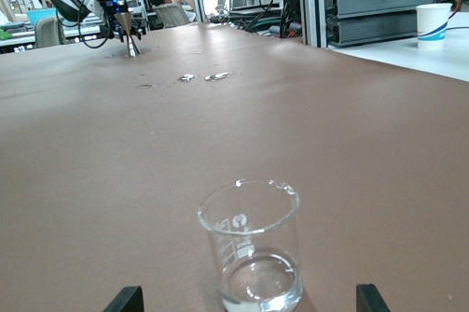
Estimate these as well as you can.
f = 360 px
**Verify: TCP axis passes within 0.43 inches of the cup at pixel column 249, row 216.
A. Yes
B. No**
B

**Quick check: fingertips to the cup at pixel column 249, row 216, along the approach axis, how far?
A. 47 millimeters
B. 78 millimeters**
A

